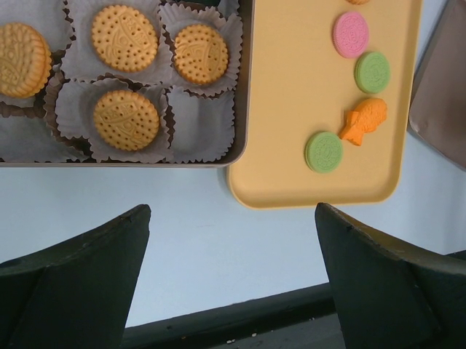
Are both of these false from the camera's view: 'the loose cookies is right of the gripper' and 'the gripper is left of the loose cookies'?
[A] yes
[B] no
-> B
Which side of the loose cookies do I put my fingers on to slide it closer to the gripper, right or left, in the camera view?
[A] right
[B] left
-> A
